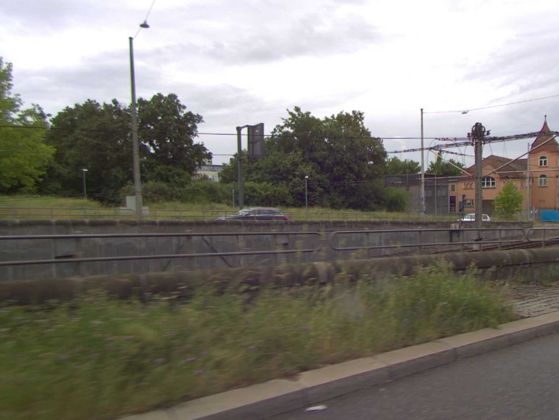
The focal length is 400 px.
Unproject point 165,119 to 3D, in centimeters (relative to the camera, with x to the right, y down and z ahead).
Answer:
(-1248, -960, 4611)

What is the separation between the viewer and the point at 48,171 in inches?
1694

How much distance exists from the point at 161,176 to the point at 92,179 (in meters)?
11.3

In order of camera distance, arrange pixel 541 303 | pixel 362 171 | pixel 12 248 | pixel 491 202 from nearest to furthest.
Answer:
pixel 541 303 < pixel 12 248 < pixel 362 171 < pixel 491 202

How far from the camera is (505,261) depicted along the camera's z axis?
24.4ft

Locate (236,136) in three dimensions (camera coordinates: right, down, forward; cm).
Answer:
(-324, -544, 3147)

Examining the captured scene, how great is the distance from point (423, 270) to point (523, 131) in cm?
1426

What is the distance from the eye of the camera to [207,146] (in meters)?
51.6

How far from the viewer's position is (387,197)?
5442 centimetres

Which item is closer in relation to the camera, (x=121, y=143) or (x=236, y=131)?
(x=236, y=131)

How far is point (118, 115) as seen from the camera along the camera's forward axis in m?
44.9

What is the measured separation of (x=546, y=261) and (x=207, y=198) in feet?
125

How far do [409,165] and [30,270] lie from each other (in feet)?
233

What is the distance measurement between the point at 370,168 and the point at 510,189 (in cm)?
2177

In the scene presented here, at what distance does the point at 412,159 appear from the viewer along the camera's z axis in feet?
253

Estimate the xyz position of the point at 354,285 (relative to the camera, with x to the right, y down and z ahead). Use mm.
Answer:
(1020, 984, 5398)

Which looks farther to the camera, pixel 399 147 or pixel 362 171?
pixel 362 171

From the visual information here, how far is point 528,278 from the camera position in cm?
762

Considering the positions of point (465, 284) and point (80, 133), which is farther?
point (80, 133)

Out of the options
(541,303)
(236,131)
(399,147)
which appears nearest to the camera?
(541,303)

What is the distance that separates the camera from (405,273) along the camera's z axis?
20.0 feet

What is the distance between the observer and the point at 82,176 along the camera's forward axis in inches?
1901

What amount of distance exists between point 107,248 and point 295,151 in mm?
40101
